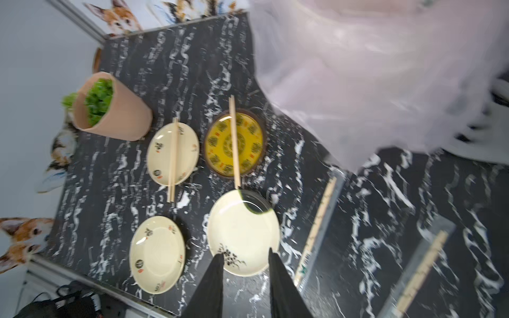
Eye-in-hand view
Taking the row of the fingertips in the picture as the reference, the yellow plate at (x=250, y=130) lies above it.
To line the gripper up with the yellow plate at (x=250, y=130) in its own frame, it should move 0.1 in right and 1.3 in down.
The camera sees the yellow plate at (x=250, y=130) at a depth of 15.5 in.
